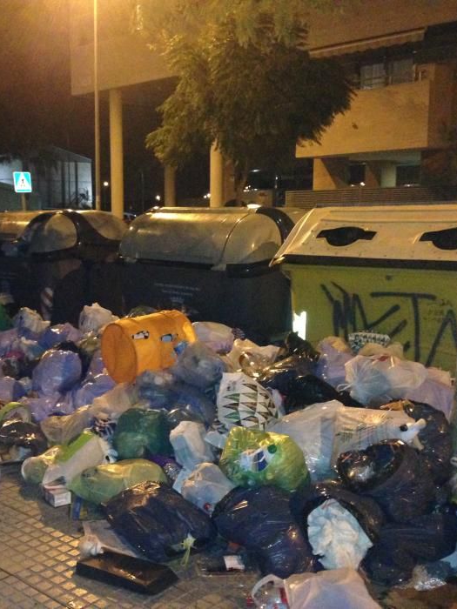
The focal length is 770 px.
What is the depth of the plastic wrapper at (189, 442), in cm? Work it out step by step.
Edges: (181, 421), (197, 466)
Physical size ≈ 27.3 cm
Size in the image = √((197 - 181)² + (466 - 421)²) = 48 px
Distance = focal length · physical size / size in the image = 770 · 27.3 / 48 = 437.9 cm
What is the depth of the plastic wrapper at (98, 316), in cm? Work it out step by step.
Edges: (78, 318), (118, 318)
Physical size ≈ 37.3 cm
Size in the image = 118 - 78 = 40 px
Distance = focal length · physical size / size in the image = 770 · 37.3 / 40 = 718.0 cm
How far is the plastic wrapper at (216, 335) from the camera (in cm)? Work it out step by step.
Edges: (192, 324), (233, 345)
Physical size ≈ 36.9 cm
Size in the image = √((233 - 192)² + (345 - 324)²) = 46 px
Distance = focal length · physical size / size in the image = 770 · 36.9 / 46 = 617.7 cm
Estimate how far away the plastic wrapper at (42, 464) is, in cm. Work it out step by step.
Edges: (55, 446), (32, 484)
Physical size ≈ 28.2 cm
Size in the image = √((55 - 32)² + (484 - 446)²) = 44 px
Distance = focal length · physical size / size in the image = 770 · 28.2 / 44 = 493.5 cm
